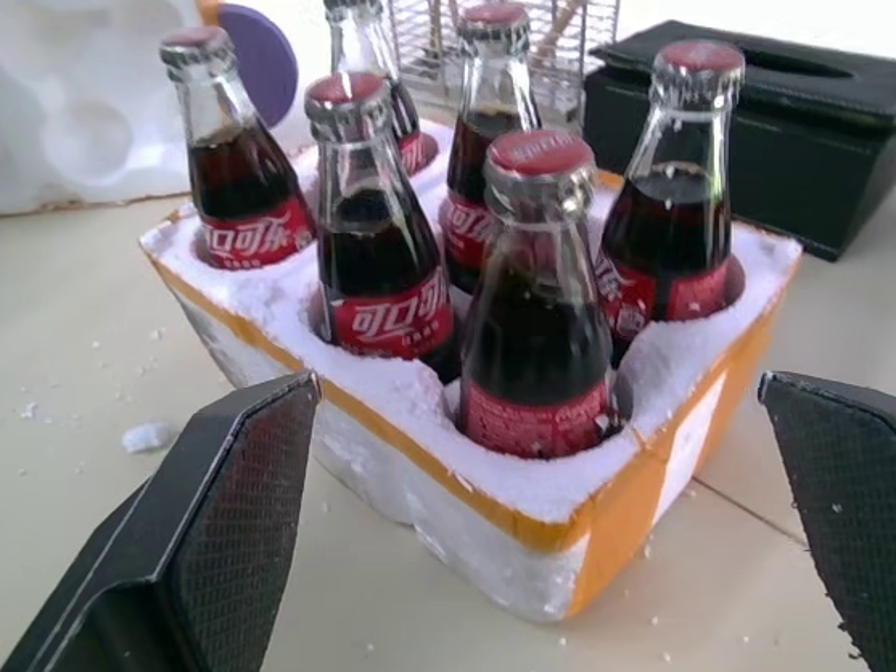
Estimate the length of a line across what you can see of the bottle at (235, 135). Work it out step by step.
True size ≈ 9.6 cm
Endpoints: (214, 27), (262, 265)
Size in the image = √((262 − 214)² + (265 − 27)²) = 243 px
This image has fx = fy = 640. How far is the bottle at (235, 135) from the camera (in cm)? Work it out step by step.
Distance from the camera = focal length × true size ÷ size in the image = 640 × 9.6 ÷ 243 = 25.3 cm
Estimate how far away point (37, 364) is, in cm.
39.8
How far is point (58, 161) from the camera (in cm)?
49.8
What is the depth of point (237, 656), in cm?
6.9
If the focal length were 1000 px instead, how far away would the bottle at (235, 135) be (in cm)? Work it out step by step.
Distance from the camera = focal length × true size ÷ size in the image = 1000 × 9.6 ÷ 243 = 39.5 cm
